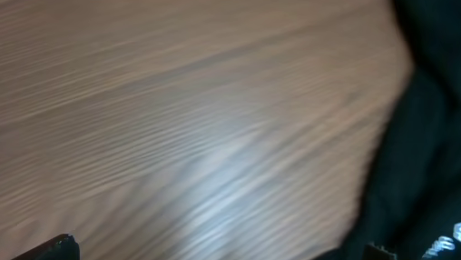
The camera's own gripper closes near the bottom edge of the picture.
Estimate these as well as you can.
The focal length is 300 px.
Query: How far across, left or right, is the black shirt at (x=456, y=119) from the jaws? Reply in plain English.
Result: Roughly 0.250 m to the right for the black shirt at (x=456, y=119).
Query: Forward distance along the tool axis, fingertips to the black shirt at (x=456, y=119)? Tell me briefly.
Result: Looks like 0.222 m.
